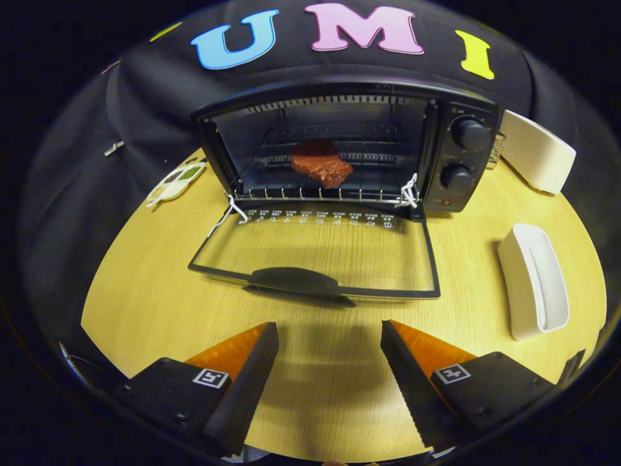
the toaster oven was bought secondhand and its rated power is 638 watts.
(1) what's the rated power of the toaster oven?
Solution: 638 watts
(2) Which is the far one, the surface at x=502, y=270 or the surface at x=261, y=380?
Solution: The surface at x=502, y=270.
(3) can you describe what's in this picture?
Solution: an open black toaster oven with a reddish-brown piece of food inside sits on a wooden table, with white containers to the right, colorful letters behind it and a gripper's two fingers in front.
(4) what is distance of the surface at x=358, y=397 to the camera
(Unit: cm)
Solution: About 13.0 cm.
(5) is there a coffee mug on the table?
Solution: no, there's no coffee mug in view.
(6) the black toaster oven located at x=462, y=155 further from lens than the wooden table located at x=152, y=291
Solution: No.
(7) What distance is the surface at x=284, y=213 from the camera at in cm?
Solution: About 30.4 cm.
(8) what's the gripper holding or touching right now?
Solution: nothing, it's empty
